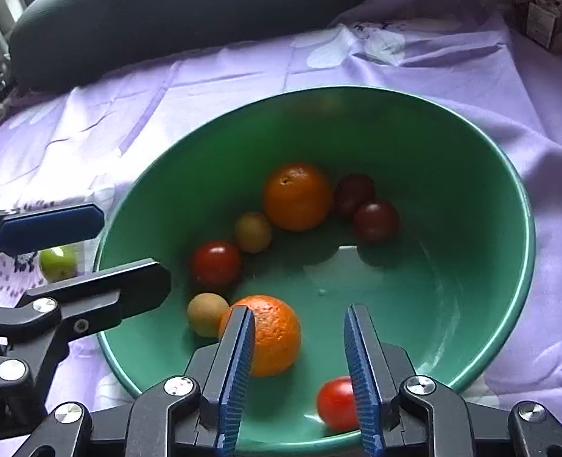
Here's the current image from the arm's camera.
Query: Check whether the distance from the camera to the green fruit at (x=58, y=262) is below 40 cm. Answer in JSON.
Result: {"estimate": true}
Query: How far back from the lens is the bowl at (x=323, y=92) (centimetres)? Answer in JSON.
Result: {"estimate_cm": 22}
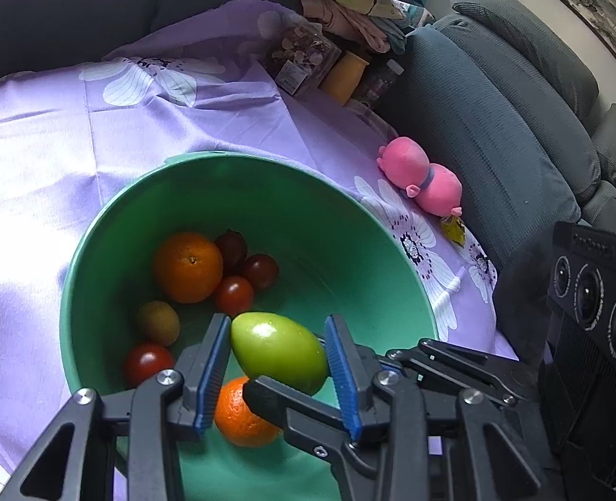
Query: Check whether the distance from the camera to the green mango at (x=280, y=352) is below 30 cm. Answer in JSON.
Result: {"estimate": true}
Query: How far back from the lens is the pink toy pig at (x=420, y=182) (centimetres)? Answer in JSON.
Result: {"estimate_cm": 45}
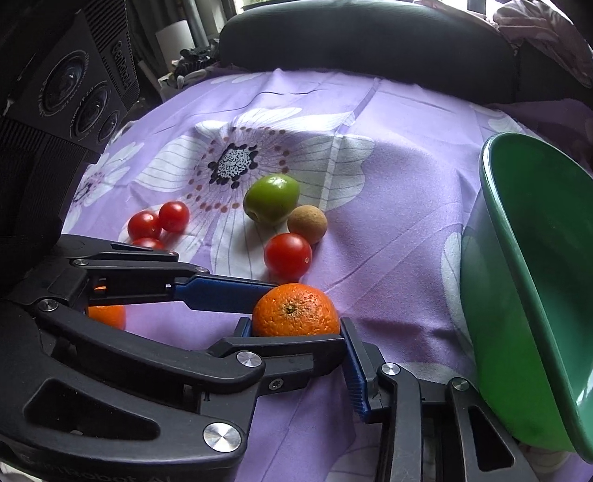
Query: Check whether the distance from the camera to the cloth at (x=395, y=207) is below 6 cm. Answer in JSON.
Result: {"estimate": false}
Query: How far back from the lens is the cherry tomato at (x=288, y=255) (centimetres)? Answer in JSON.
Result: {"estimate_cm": 13}
